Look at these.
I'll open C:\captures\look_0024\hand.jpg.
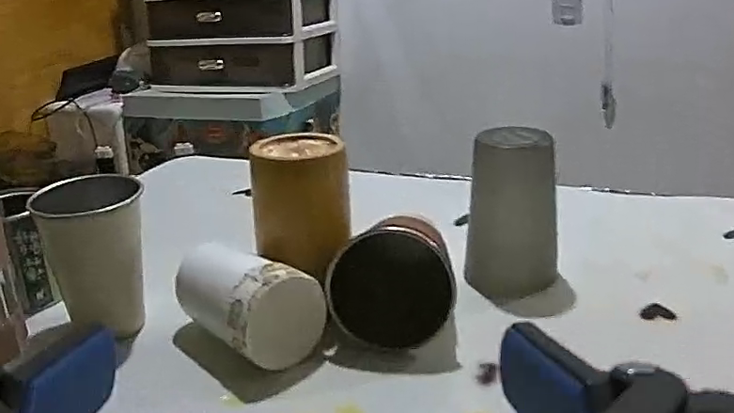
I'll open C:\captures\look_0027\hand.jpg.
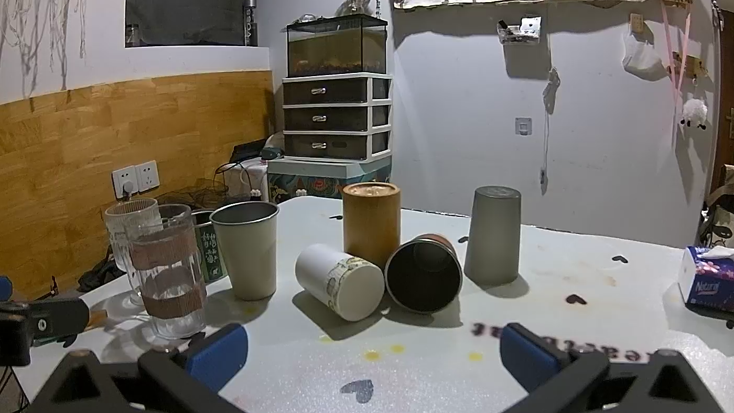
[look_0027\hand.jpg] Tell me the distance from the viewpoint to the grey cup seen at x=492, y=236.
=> Roughly 471 mm.
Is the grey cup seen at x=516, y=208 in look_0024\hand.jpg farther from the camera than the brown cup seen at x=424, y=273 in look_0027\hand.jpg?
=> Yes.
